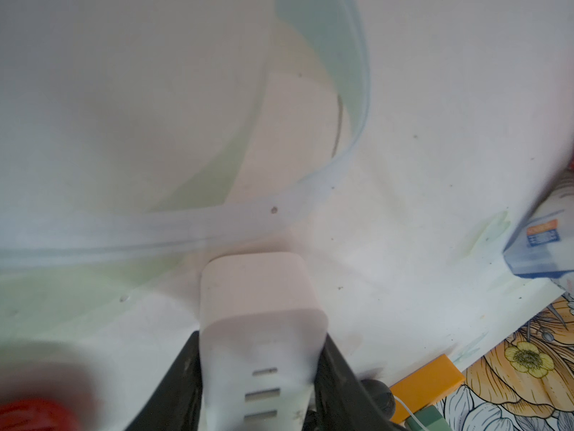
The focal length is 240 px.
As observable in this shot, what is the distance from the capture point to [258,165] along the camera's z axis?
0.07m

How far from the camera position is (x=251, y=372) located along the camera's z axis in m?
0.08

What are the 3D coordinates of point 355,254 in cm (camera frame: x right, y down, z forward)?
(3.3, 1.8, 12.5)

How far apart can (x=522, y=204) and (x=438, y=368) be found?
267 mm

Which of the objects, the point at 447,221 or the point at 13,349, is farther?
the point at 447,221

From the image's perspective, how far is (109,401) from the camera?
0.341ft

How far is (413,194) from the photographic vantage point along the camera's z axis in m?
0.12

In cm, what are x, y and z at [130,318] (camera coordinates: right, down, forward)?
(-5.7, 3.5, 8.3)

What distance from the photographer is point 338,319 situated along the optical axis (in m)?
0.16

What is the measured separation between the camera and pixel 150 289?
0.08 m

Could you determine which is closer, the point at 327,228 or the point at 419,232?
the point at 327,228

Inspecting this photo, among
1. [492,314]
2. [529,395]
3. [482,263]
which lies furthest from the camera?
[529,395]

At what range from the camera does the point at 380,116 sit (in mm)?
84

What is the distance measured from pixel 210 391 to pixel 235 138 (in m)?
0.07

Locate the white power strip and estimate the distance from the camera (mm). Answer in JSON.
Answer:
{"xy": [255, 288], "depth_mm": 75}

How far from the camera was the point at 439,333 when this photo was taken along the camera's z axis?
0.29 metres

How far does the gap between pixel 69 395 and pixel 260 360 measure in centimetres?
8.6

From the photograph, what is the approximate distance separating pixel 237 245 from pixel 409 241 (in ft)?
0.33
